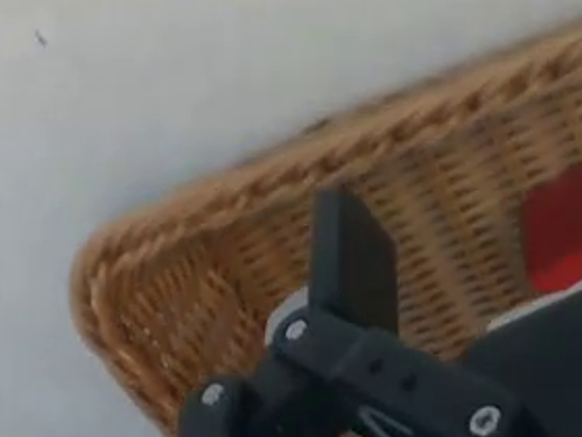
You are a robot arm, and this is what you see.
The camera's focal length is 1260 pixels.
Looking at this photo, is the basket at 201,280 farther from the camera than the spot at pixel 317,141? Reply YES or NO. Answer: YES
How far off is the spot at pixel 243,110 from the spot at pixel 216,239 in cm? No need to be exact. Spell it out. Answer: five centimetres
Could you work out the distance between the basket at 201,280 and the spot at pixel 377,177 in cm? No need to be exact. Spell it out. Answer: seven centimetres
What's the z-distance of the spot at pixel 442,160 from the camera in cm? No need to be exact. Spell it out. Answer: forty-three centimetres
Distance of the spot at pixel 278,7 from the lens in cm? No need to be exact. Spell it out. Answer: forty-two centimetres
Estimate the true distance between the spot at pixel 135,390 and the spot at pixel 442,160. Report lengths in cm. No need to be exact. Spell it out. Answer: thirteen centimetres
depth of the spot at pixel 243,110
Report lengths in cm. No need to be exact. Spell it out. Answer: forty-four centimetres
